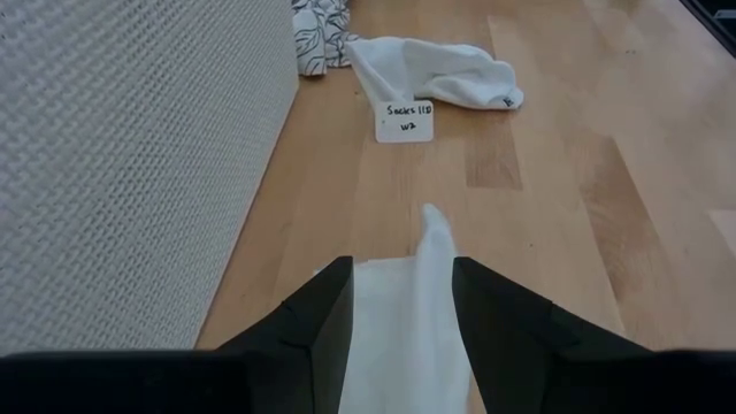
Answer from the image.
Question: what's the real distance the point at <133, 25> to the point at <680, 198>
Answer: 35 cm

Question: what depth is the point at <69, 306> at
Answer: 12 cm

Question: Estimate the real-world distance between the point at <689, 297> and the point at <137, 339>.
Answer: 30 cm

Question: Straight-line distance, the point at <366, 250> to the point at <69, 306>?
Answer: 16 cm

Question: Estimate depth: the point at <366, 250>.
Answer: 25 cm

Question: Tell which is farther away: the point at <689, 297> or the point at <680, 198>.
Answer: The point at <680, 198>

